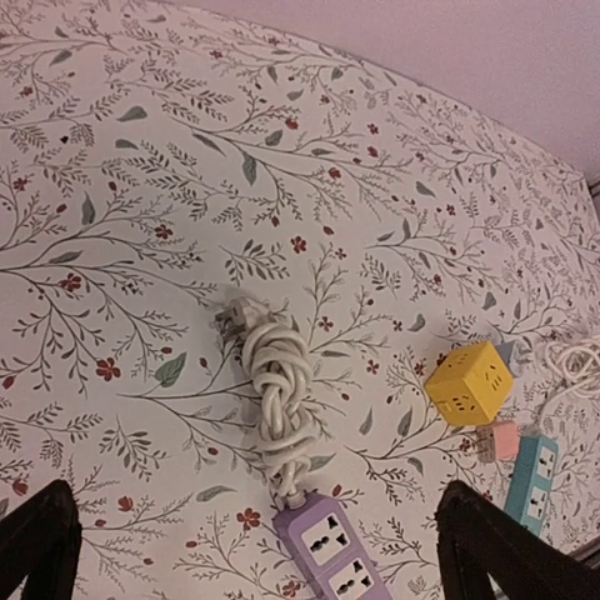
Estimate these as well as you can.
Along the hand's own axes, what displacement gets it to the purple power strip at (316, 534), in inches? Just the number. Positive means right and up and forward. (+1.8, -8.1, +5.0)
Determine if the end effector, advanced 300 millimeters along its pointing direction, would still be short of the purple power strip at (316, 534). Nope.
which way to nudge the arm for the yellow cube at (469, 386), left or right right
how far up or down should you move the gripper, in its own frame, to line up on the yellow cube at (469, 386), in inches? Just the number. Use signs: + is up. -5.4
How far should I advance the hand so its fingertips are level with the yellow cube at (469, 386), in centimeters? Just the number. 22.1
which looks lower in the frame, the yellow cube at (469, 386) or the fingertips The fingertips.
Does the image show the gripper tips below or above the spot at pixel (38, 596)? Above.
